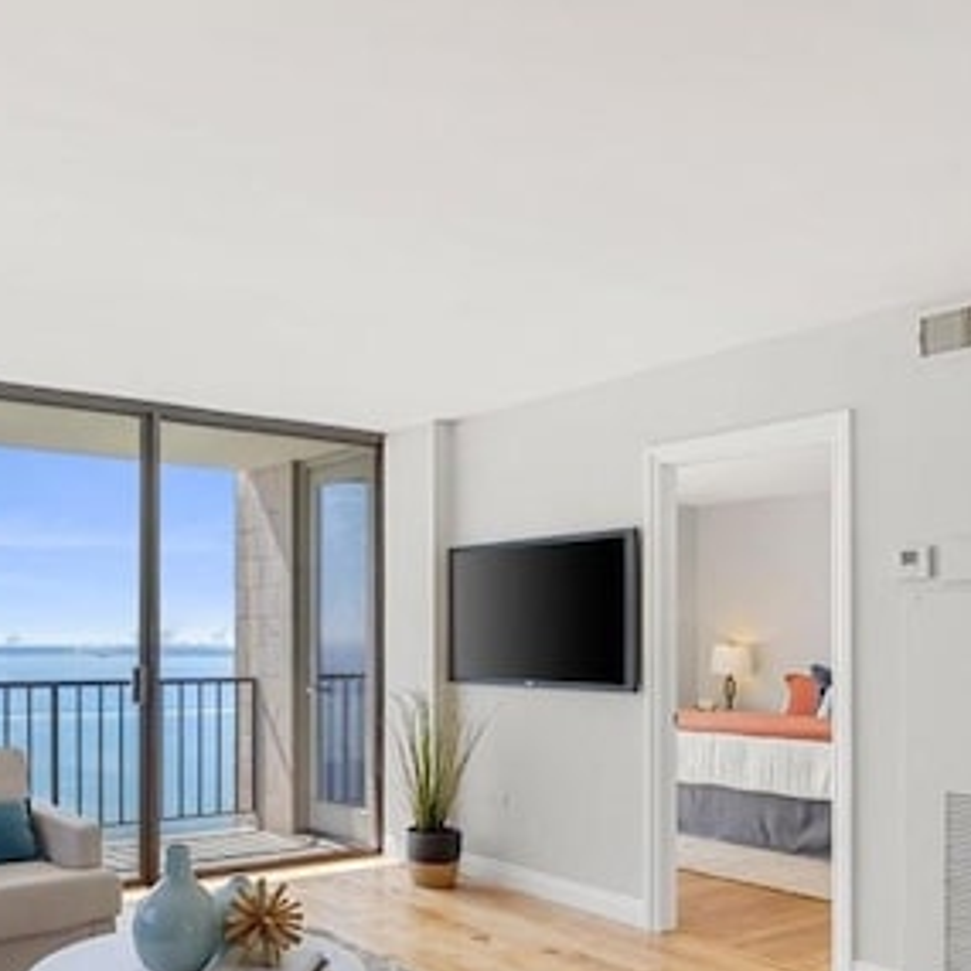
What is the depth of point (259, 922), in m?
2.39
